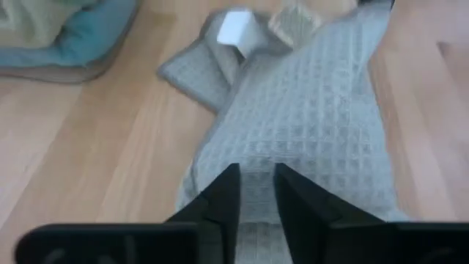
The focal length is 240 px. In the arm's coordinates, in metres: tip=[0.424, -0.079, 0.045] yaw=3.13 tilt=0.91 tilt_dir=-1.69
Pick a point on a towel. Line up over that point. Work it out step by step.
Towel: pixel (33, 18)
Where the gripper would land: (258, 175)
Gap right in the image ≈ -0.129 m
Gap up in the image ≈ 0.088 m
Image right, in the arm's axes = (cos(yaw), sin(yaw)) = (cos(3.13), sin(3.13)) = (-1.000, 0.012)
Image up, in the arm's axes = (-sin(yaw), cos(yaw)) = (-0.012, -1.000)
Move = gap right × image right + gap up × image up = -0.129 × (-1.000, 0.012) + 0.088 × (-0.012, -1.000) = (0.128, -0.090) m
Goal = tip + move = (0.424, -0.079) + (0.128, -0.090) = (0.552, -0.169) m
Distance to move = √(0.128² + (-0.090)²) = 0.156 m
Lined up before moving (within 0.02 m)? 0.156 ≥ 0.02, so no
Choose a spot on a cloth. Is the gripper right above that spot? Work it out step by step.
Cloth: pixel (93, 29)
Where the gripper would land: (258, 175)
Gap right in the image ≈ -0.110 m
Gap up in the image ≈ 0.110 m
Image right, in the arm's axes = (cos(yaw), sin(yaw)) = (cos(3.13), sin(3.13)) = (-1.000, 0.012)
Image up, in the arm's axes = (-sin(yaw), cos(yaw)) = (-0.012, -1.000)
Move = gap right × image right + gap up × image up = -0.110 × (-1.000, 0.012) + 0.110 × (-0.012, -1.000) = (0.109, -0.111) m
Goal = tip + move = (0.424, -0.079) + (0.109, -0.111) = (0.533, -0.190) m
Distance to move = √(0.109² + (-0.111)²) = 0.156 m
Lined up (within 0.02 m)? 0.156 ≥ 0.02, so no
